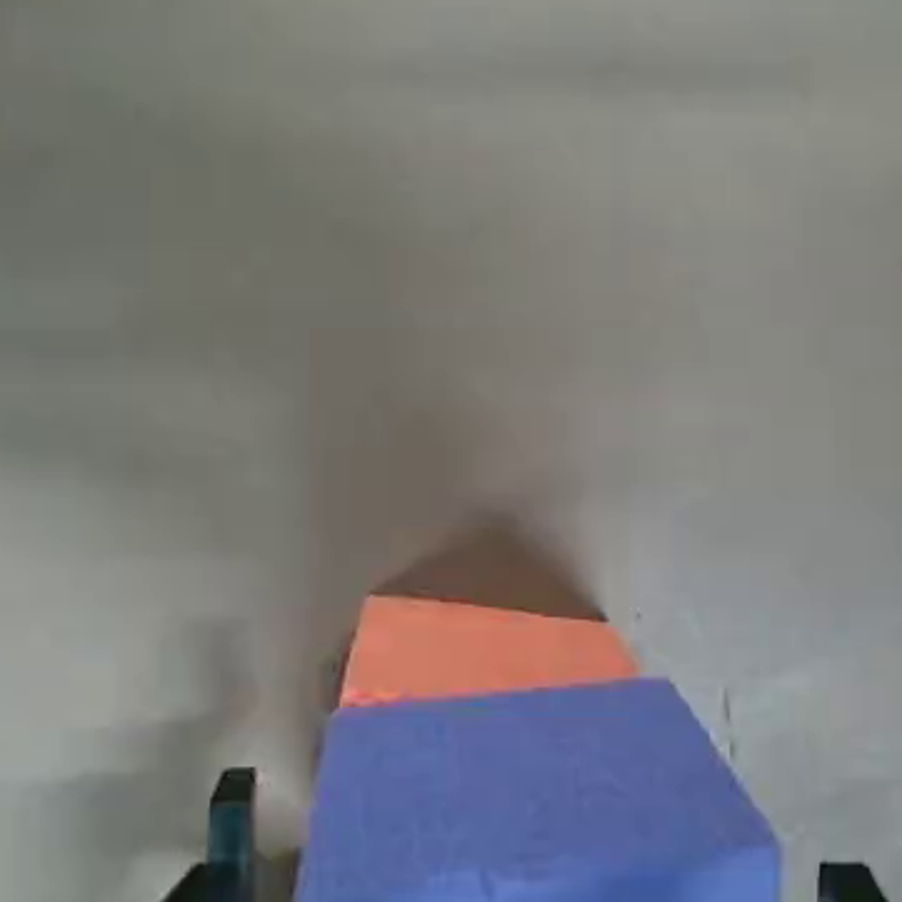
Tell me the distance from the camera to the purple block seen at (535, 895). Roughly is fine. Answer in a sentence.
That's 112 mm.
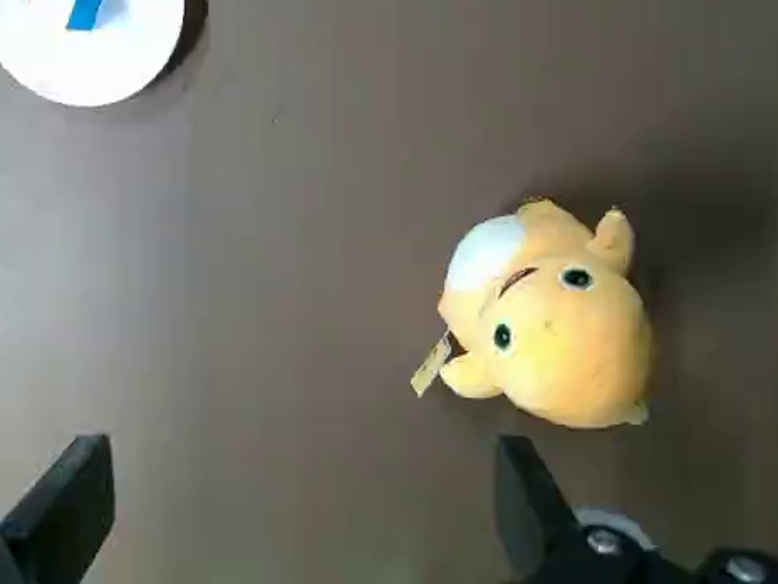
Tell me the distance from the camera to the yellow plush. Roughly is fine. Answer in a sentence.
That's 403 mm.
